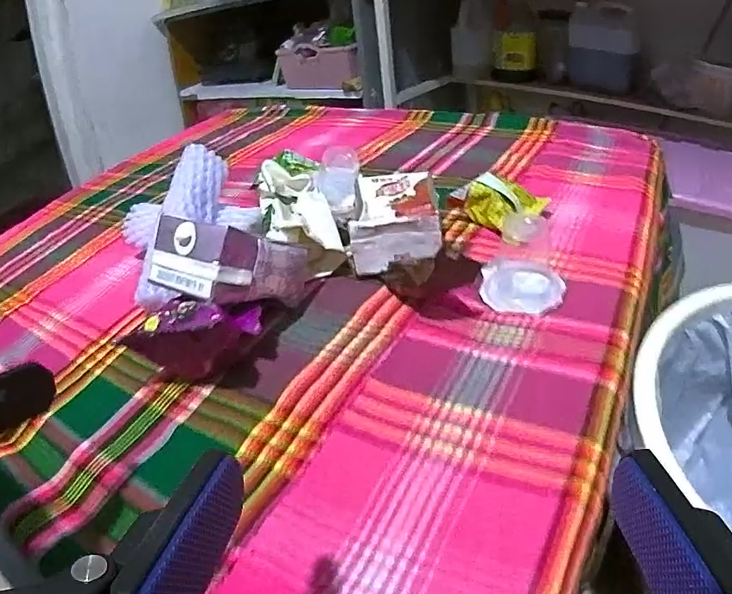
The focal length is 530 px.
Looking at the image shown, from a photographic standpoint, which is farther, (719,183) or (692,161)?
(692,161)

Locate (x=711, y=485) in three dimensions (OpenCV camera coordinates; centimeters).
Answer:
(26.9, 14.9, 33.5)

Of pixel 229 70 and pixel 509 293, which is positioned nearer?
pixel 509 293

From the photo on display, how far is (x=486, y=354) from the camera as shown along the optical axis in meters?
0.242

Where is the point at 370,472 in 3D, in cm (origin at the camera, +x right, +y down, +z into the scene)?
(0.1, 6.7, 19.6)

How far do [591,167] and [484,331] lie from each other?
24.2cm

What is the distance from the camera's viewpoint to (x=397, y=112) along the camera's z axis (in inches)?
23.68

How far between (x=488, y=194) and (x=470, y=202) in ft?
0.051

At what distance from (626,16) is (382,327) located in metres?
1.093

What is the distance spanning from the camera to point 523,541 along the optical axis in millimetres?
161

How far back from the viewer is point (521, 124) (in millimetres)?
520

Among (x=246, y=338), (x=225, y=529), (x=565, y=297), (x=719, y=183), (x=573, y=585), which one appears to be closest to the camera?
(x=225, y=529)

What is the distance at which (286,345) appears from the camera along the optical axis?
0.880 feet

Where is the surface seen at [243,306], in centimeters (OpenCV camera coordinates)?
(-5.9, 0.4, 25.2)

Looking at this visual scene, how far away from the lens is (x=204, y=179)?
1.060ft

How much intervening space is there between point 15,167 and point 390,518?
358.4 centimetres

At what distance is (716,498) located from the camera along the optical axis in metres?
0.328

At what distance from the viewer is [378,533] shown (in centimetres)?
17.2

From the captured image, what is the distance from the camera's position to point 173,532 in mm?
84

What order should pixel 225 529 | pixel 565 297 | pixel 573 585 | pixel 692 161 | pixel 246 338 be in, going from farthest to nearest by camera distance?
pixel 692 161 → pixel 565 297 → pixel 246 338 → pixel 573 585 → pixel 225 529

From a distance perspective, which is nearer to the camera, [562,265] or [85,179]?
[562,265]

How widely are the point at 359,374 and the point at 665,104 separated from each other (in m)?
1.084

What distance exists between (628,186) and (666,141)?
795 millimetres
